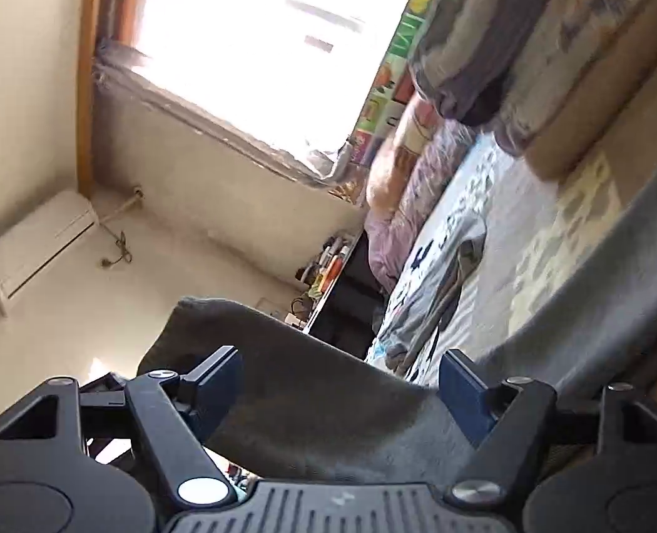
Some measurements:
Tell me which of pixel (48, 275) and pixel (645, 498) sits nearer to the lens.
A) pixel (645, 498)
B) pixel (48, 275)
A
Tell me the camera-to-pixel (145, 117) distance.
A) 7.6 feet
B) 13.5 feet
A
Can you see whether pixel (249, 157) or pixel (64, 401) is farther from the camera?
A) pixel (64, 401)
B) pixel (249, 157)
B
